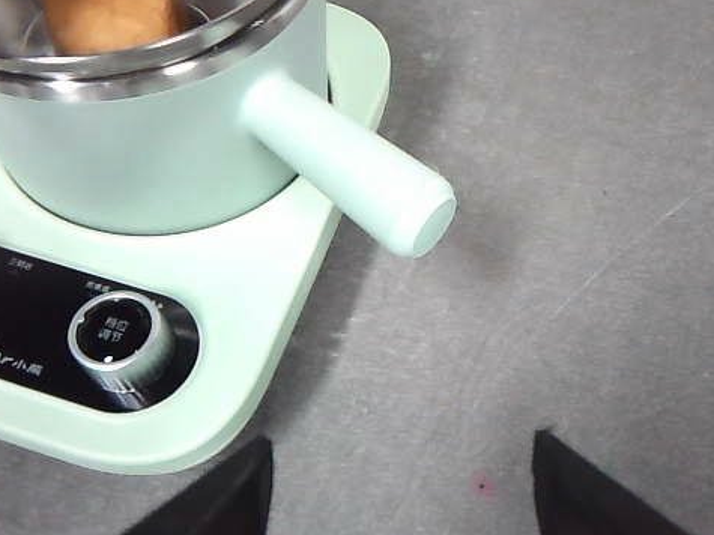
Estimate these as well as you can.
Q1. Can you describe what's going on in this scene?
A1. A pale mint-green pot with a metal rim and a thick handle sits on a matching base with a black control panel and a silver knob. Something orange-brown is inside the pot. The appliance rests on a grey surface, and two dark gripper fingers show at the bottom edge.

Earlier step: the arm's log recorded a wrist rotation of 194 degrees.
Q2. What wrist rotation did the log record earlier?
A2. 194 degrees

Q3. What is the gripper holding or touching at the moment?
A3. It doesn't appear to be holding or touching anything.

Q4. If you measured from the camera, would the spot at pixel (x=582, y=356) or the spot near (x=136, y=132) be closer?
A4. the spot near (x=136, y=132)

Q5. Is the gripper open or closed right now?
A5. It's open.

